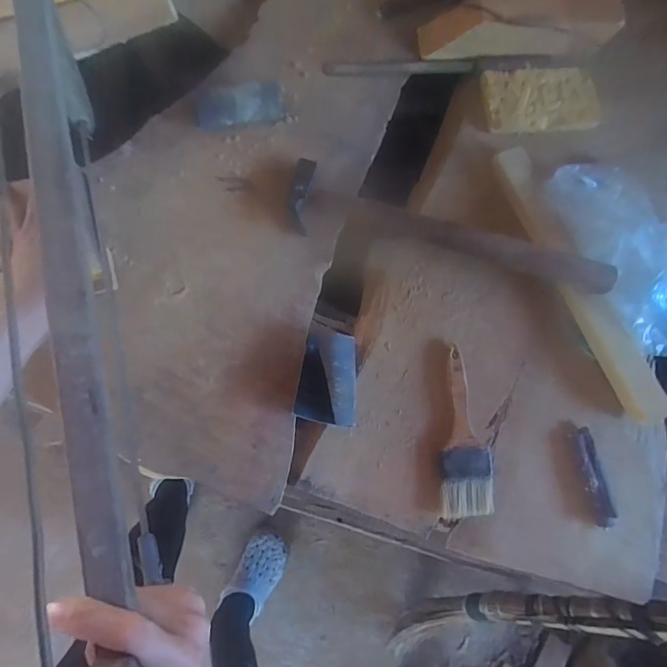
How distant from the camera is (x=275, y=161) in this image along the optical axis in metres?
0.54

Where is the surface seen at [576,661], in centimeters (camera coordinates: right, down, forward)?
(70.2, 94.4, 130.3)

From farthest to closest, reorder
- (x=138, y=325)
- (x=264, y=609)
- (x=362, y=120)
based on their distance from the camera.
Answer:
(x=264, y=609) > (x=362, y=120) > (x=138, y=325)

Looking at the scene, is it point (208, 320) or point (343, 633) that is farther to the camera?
point (343, 633)

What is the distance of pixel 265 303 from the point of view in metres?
0.51

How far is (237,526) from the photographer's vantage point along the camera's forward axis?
1.25 m

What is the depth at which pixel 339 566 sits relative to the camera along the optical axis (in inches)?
49.66

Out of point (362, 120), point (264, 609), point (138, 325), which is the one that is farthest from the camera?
point (264, 609)

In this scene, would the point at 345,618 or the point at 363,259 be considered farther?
the point at 345,618

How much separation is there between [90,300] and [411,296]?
1.131 feet

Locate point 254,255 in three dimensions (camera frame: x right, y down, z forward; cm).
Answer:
(-8.9, -8.9, 51.2)

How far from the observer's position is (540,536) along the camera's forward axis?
1.654 feet

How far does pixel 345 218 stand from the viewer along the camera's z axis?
1.745 feet

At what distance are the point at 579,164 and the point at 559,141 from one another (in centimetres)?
3.9

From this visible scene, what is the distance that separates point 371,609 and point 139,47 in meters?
1.40

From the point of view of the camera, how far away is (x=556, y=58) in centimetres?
59.0

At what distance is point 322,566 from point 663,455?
980 millimetres

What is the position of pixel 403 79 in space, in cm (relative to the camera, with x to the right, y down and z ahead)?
(8.9, -32.5, 57.9)

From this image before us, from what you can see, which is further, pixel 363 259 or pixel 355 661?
pixel 355 661

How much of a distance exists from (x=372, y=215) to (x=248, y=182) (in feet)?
0.50

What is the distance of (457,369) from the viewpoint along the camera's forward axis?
518 millimetres

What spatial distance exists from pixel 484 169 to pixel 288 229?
251 mm

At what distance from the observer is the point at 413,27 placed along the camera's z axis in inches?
23.24
